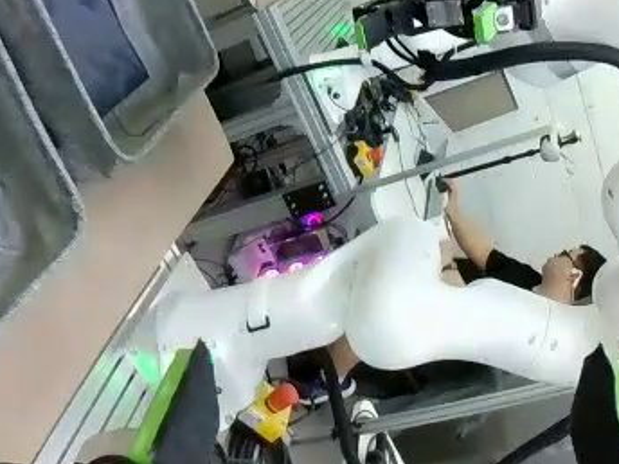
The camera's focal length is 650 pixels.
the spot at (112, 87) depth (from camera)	27.9 inches
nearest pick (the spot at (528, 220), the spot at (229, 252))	the spot at (229, 252)
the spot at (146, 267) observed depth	27.7 inches
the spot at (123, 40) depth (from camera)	29.2 inches
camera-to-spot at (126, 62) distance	29.2 inches
